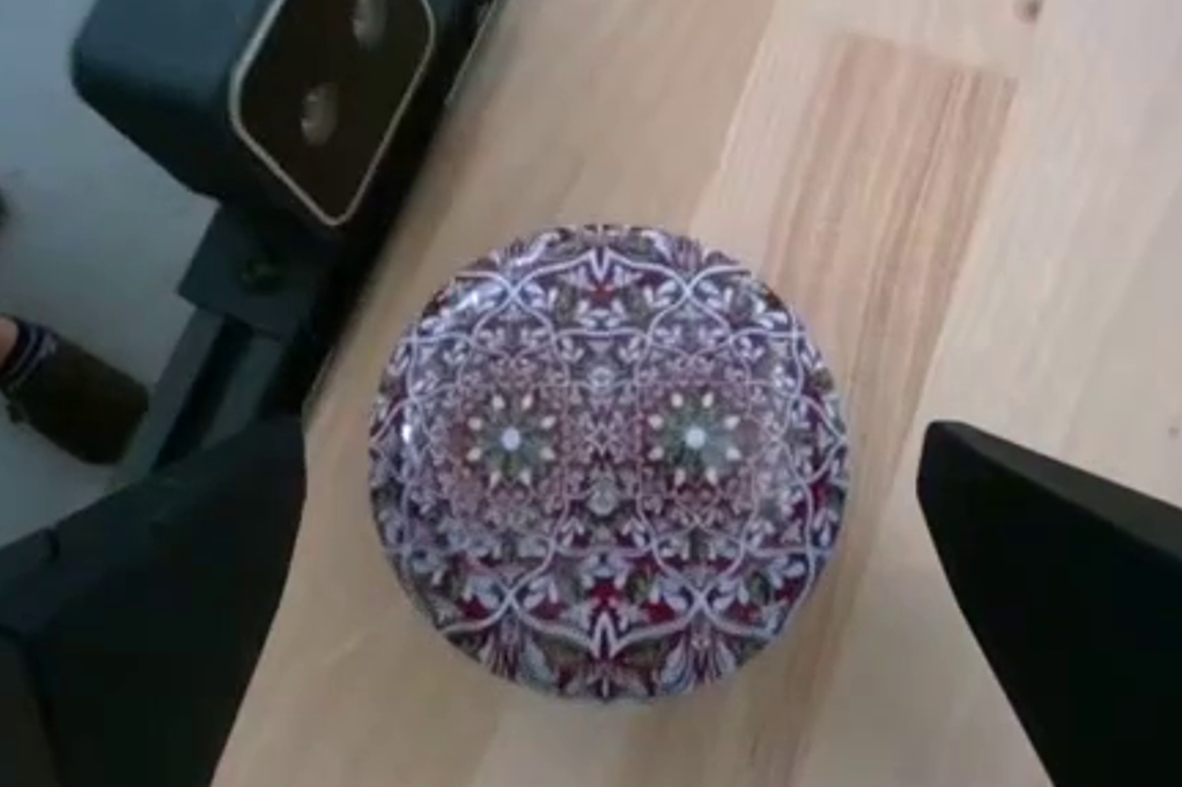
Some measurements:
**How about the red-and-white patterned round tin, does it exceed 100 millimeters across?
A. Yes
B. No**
B

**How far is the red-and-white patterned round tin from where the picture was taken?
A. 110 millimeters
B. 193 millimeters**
A

